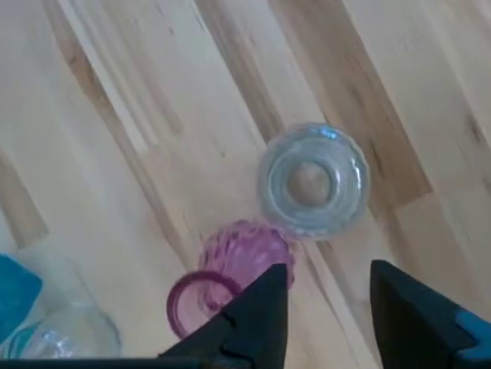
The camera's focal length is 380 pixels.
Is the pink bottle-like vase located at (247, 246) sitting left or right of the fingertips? left
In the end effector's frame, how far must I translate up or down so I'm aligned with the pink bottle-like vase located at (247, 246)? 41 millimetres down
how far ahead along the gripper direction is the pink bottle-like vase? 106 millimetres
